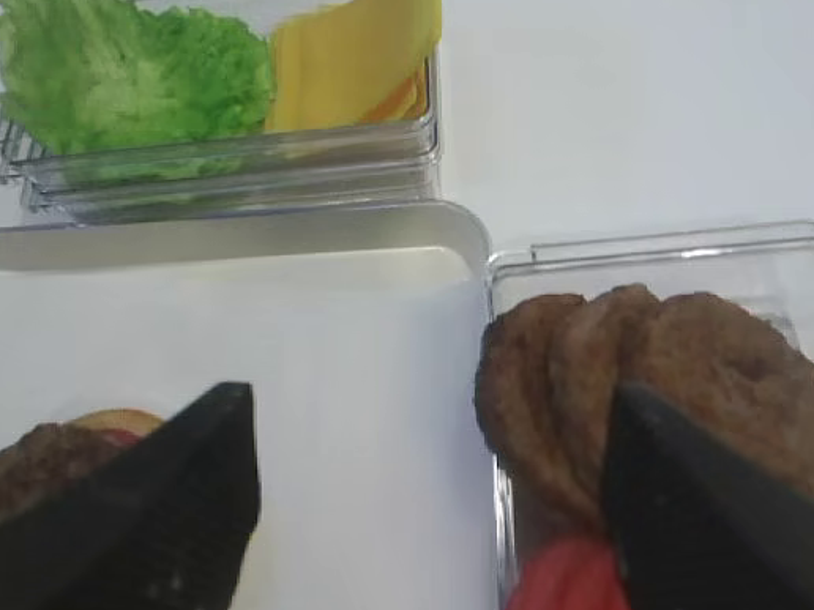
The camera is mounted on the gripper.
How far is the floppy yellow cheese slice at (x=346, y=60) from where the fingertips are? 292 mm
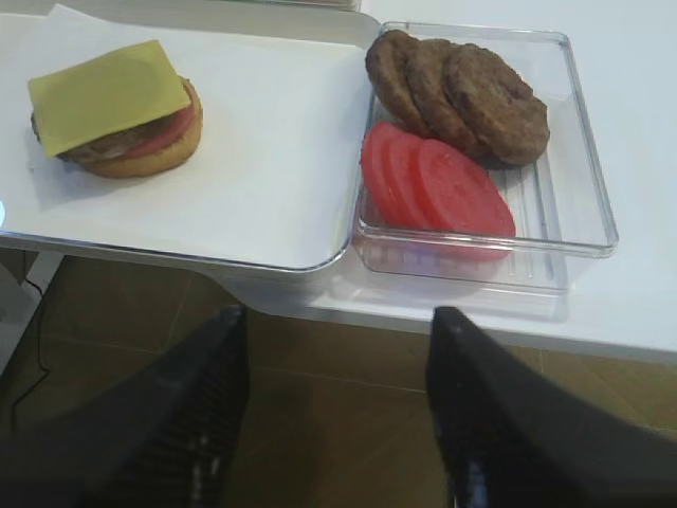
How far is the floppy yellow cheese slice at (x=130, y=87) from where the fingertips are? 285 mm
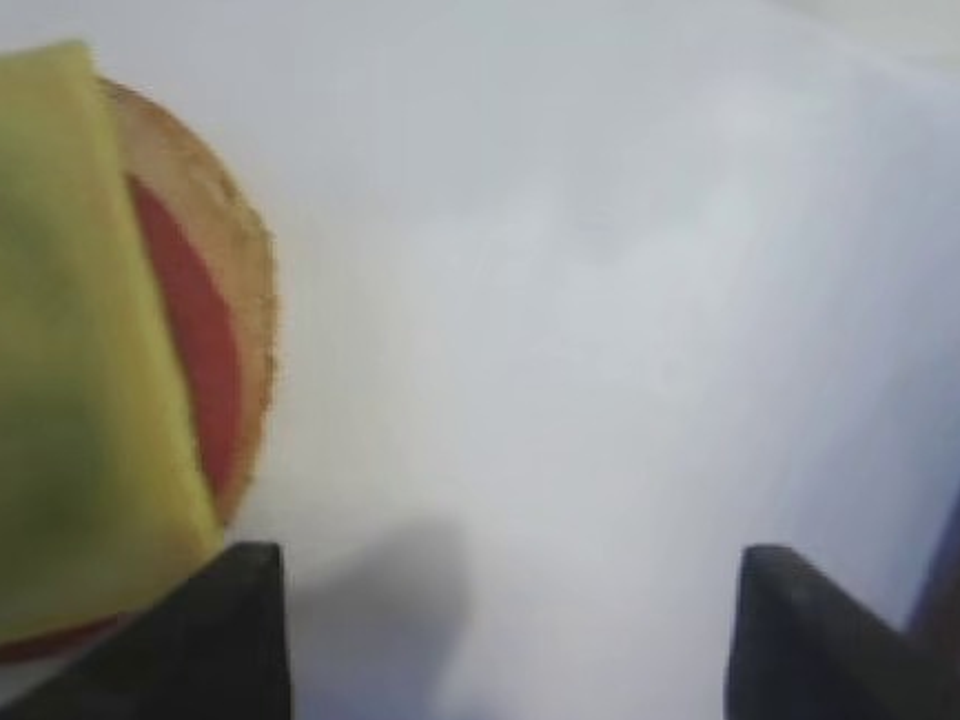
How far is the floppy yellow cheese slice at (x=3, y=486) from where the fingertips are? 81 mm
